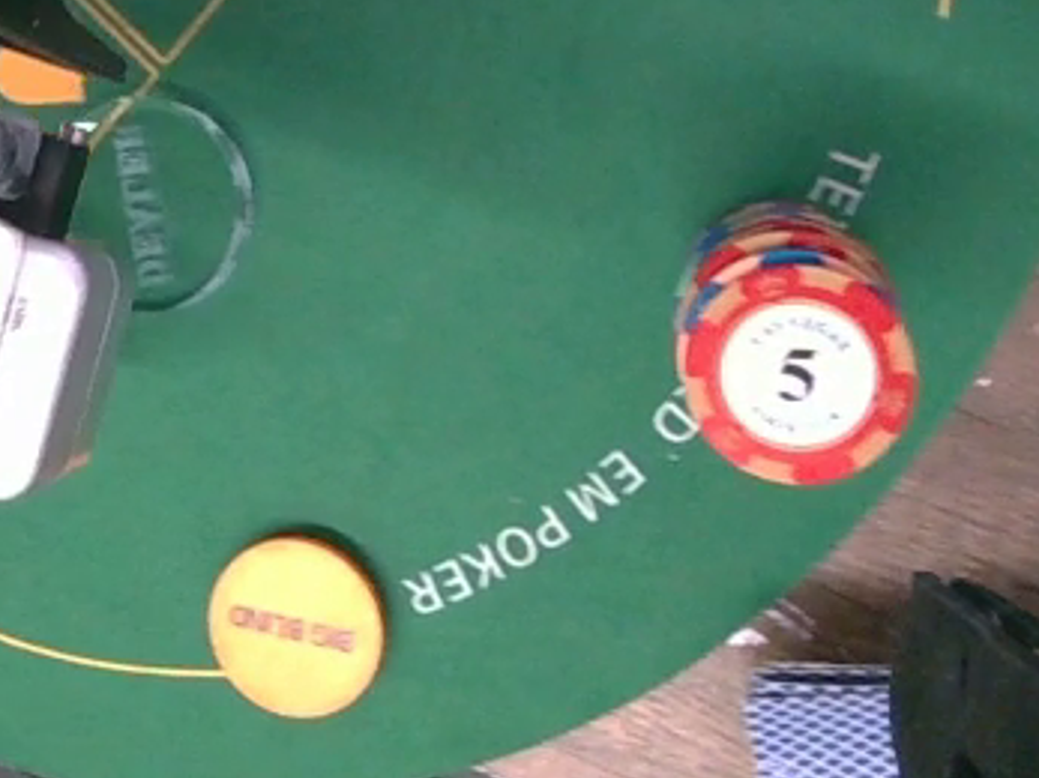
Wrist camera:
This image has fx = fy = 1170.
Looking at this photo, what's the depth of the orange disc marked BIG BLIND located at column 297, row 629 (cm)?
That's 31.3 centimeters.

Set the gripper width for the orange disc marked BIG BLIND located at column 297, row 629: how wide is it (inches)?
It's about 1.9 inches across.

